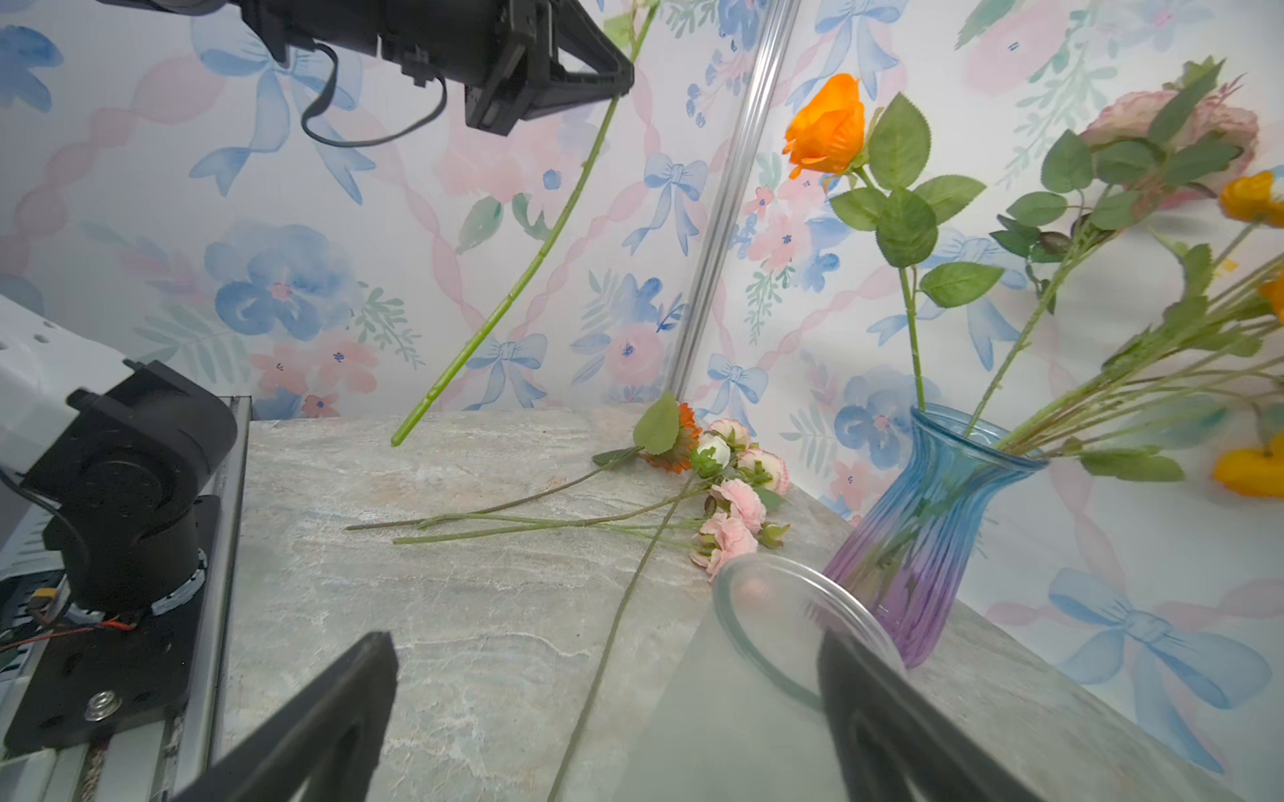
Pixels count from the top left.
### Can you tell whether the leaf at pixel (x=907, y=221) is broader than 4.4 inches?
Nope

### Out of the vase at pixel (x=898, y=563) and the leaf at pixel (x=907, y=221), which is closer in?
Checking the vase at pixel (x=898, y=563) against the leaf at pixel (x=907, y=221), the one with less depth is the leaf.

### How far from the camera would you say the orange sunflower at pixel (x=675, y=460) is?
From the viewpoint of this photo, the orange sunflower at pixel (x=675, y=460) is 25.8 inches away.

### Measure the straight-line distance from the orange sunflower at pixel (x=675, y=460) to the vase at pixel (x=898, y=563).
The 3D distance between the orange sunflower at pixel (x=675, y=460) and the vase at pixel (x=898, y=563) comes to 11.9 inches.

